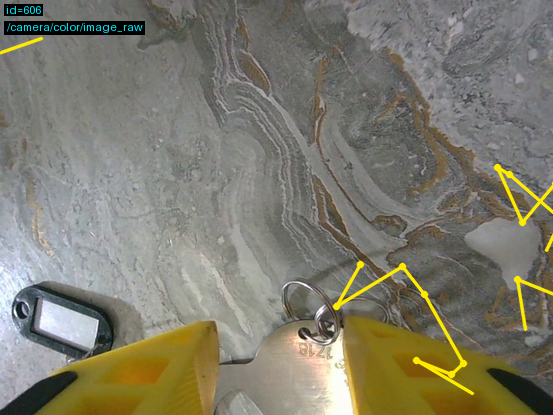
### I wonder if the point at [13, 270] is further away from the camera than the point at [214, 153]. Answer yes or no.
Yes.

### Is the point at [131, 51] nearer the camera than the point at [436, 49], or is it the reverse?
The point at [436, 49].

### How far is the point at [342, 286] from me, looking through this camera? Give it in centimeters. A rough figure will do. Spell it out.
Eleven centimetres.

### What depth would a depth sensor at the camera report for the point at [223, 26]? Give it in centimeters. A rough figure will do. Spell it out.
Eleven centimetres.

